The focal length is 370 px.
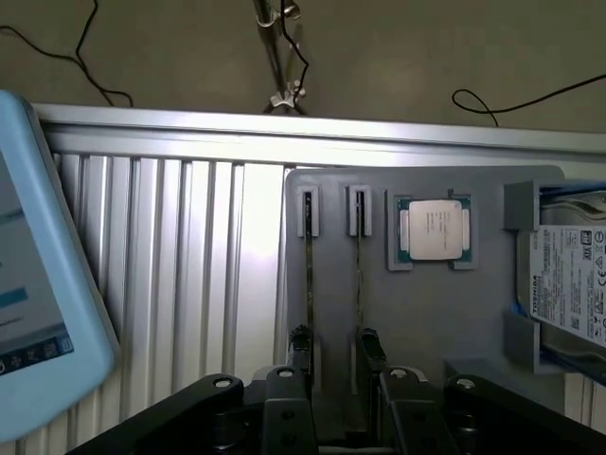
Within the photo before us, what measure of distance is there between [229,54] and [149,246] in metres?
0.969

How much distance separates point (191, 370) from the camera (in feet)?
0.924

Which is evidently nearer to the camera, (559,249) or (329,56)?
(559,249)

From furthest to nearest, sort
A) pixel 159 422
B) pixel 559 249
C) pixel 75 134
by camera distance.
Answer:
pixel 75 134
pixel 559 249
pixel 159 422

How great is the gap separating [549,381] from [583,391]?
3.0cm

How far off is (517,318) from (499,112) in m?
1.006

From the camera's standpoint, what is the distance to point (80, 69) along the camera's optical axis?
108.1cm

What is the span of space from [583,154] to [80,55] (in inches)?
49.76

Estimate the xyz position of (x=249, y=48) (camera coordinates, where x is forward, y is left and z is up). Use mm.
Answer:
(1085, 154, 535)

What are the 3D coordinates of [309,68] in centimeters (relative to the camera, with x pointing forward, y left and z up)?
(107.2, -2.0, 47.0)

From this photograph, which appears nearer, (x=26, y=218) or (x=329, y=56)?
(x=26, y=218)

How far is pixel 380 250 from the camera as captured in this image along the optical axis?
275mm

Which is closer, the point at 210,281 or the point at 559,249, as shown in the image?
the point at 559,249

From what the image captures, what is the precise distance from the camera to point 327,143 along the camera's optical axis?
281mm

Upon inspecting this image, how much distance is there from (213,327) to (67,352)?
9.7cm

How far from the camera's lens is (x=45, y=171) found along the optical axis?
0.243 metres

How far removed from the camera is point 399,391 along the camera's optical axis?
3.78 inches

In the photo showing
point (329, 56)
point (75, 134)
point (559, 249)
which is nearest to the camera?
point (559, 249)

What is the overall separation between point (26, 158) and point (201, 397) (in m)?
0.228

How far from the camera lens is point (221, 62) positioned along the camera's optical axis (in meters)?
1.085

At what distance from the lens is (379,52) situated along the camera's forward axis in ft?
3.520

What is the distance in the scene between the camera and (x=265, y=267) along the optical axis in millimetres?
281

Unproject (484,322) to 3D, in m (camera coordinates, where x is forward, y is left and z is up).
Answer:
(0.275, -0.135, -0.068)
